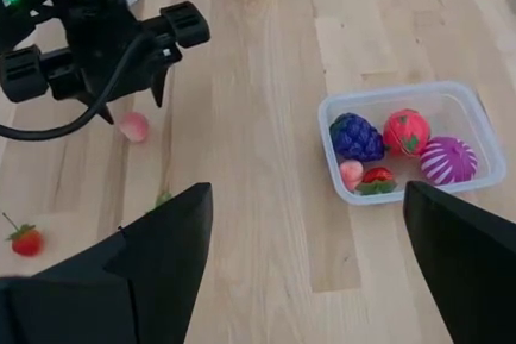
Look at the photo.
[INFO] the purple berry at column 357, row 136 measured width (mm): 48
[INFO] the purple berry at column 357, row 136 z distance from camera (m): 0.397
